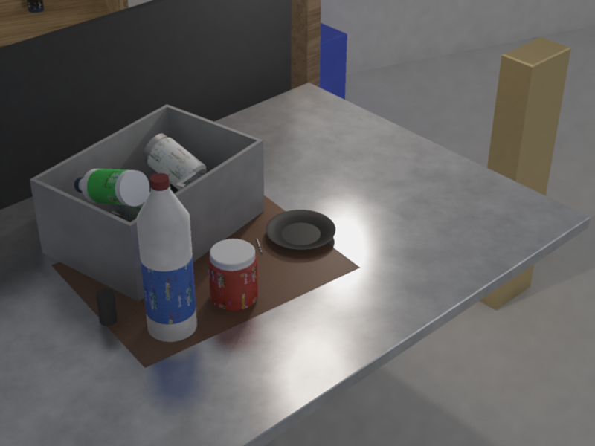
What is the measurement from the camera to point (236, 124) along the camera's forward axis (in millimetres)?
2414

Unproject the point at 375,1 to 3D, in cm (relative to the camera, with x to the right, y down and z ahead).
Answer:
(35.4, -100.7, 454.6)

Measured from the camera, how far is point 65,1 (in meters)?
3.577

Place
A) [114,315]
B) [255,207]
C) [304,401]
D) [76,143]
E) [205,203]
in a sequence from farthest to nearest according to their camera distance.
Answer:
[76,143]
[255,207]
[205,203]
[114,315]
[304,401]

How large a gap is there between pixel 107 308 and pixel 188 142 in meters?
0.500

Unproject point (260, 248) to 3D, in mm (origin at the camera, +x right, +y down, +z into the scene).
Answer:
(-73, 51, 1984)

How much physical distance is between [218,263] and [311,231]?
0.314 meters

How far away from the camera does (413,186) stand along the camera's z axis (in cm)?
218.2

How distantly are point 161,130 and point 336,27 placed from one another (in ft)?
8.328

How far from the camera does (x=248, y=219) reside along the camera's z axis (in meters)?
2.060

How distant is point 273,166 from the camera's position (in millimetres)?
2250

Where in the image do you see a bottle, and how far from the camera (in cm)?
(114,186), 180.2 cm

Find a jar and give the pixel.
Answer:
(172, 160)

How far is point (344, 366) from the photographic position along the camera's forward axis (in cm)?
170.5

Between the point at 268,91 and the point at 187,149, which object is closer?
the point at 187,149

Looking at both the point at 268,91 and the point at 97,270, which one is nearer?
the point at 97,270

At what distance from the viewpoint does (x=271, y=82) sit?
262.5 cm

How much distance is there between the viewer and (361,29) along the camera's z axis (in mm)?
4592

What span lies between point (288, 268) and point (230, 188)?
0.197 metres
